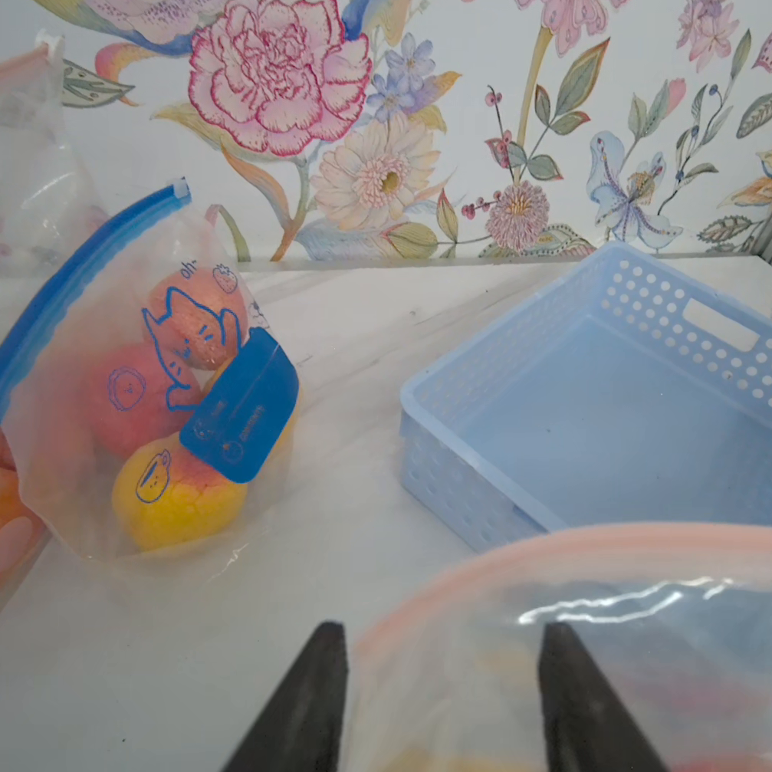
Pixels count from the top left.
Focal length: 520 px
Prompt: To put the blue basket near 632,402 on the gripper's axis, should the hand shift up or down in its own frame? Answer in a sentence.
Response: Move down.

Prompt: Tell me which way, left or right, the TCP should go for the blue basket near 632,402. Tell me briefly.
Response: Hmm, right.

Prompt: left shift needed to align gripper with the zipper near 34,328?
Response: yes

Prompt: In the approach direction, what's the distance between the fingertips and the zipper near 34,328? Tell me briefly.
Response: About 11.3 centimetres, forward only.

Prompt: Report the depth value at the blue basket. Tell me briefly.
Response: Approximately 46.4 centimetres.

